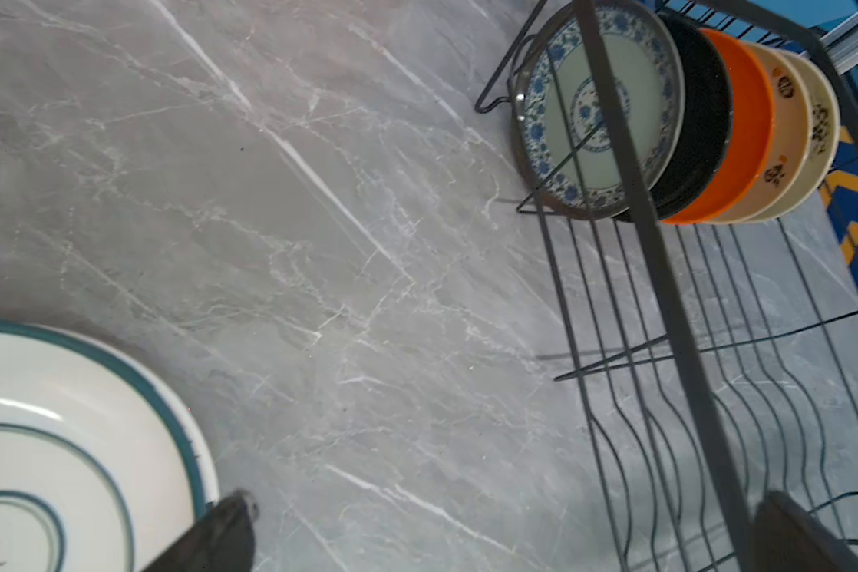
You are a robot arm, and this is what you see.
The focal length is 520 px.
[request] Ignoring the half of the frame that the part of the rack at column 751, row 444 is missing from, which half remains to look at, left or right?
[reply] right
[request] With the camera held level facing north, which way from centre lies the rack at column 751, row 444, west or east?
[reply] east
